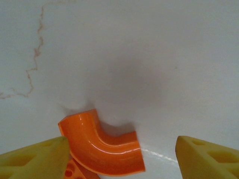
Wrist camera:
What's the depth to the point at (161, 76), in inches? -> 5.4 inches.
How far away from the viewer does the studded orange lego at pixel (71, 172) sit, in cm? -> 13.0 centimetres.
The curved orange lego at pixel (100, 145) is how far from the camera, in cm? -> 13.1 centimetres.
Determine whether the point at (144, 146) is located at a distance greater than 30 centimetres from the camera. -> No.
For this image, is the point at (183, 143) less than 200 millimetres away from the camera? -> Yes.
